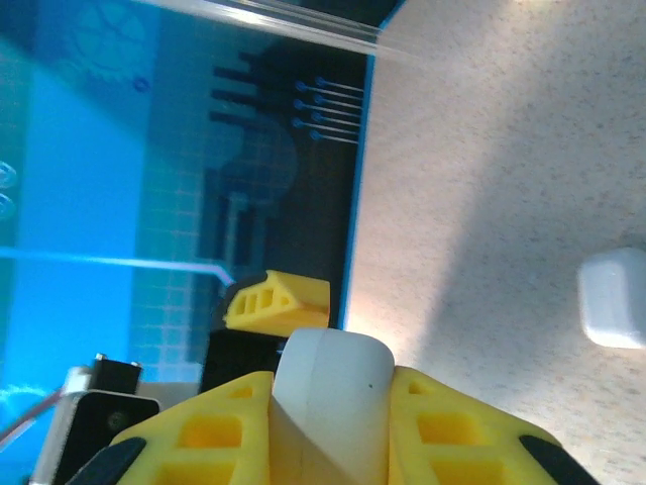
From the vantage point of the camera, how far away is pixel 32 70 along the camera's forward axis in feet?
2.236

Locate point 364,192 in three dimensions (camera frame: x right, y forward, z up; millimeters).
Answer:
(76, 742, 101)

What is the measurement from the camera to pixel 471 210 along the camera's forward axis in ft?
1.360

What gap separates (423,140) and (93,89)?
593 millimetres

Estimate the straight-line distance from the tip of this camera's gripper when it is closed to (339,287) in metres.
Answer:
0.745

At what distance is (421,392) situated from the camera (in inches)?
3.10

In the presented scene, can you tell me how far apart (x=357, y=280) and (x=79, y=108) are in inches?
23.21

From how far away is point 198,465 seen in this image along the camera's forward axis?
58 millimetres

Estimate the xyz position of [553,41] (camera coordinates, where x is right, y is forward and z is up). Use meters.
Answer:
(0.192, 0.328, 0.171)

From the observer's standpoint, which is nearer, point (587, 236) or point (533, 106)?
point (587, 236)

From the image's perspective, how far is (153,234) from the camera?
74.0 cm

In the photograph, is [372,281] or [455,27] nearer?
[455,27]

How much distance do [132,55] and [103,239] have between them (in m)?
0.344

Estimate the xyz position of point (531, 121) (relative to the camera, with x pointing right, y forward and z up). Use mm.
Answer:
(181, 344, 109)

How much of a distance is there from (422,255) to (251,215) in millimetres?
392

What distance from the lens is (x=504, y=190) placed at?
0.369 metres

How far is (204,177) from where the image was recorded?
2.487 ft

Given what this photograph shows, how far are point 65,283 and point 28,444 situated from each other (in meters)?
0.274

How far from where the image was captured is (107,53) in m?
0.709

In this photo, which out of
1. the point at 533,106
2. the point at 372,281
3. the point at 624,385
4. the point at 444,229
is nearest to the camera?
the point at 624,385

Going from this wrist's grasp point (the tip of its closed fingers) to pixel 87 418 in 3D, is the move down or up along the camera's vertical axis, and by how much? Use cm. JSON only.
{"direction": "down", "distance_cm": 4.1}

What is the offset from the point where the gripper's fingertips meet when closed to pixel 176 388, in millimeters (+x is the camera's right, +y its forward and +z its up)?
(-85, 129, -46)

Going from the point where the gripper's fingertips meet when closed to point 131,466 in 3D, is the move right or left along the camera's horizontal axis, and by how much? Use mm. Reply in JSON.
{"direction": "left", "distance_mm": 29}

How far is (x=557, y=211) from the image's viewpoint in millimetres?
307

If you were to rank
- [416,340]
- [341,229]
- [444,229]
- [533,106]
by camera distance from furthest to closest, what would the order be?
[341,229] → [416,340] → [444,229] → [533,106]

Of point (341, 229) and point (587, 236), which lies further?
point (341, 229)

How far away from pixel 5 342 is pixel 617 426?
866mm
